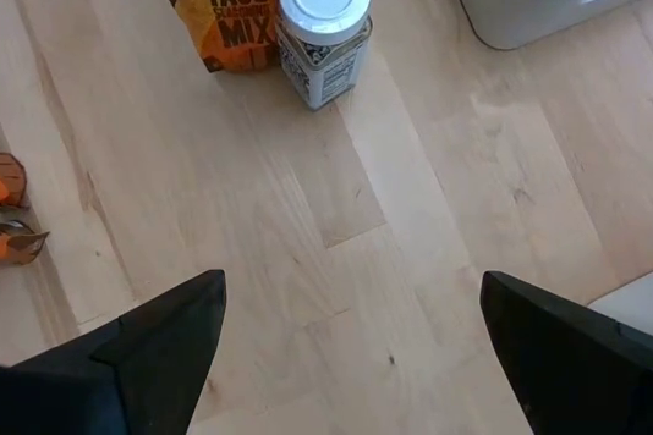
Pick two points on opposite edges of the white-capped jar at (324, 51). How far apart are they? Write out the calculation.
Physical span ≈ 5.0 cm
Edges: (280, 51), (365, 51)
Apparent span = 365 - 280 = 85 px
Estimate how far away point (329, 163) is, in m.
0.289
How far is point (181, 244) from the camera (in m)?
0.286
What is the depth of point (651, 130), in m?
0.291
